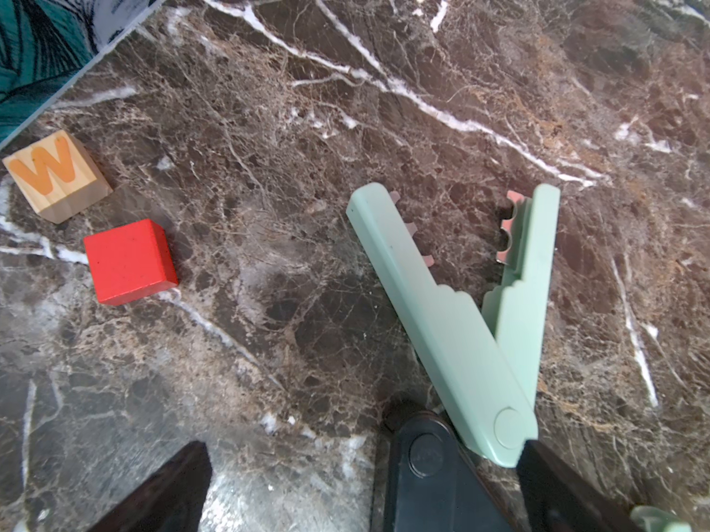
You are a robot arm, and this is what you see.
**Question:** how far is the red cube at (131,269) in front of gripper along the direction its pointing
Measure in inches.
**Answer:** 2.7

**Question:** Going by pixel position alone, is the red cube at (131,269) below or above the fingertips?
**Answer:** Above

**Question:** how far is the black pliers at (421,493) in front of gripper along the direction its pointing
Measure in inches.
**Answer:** 0.8

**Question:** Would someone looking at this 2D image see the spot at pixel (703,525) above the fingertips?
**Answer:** No

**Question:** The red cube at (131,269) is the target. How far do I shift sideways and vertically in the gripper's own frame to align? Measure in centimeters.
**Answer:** left by 10.5 and up by 2.5

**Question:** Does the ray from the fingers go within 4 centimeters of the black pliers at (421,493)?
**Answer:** No

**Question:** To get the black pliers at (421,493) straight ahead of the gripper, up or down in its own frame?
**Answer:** down

